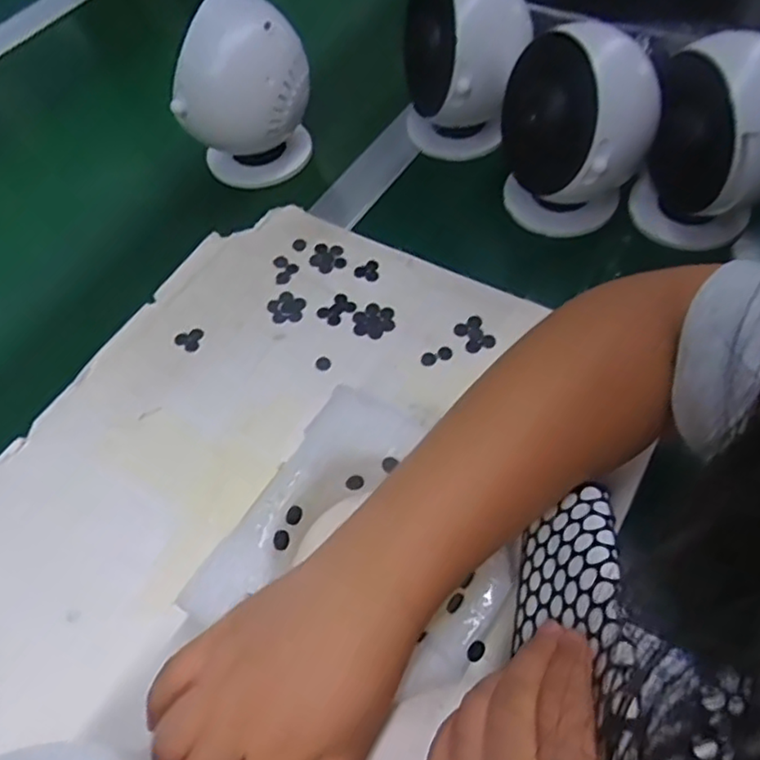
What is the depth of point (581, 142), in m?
0.399
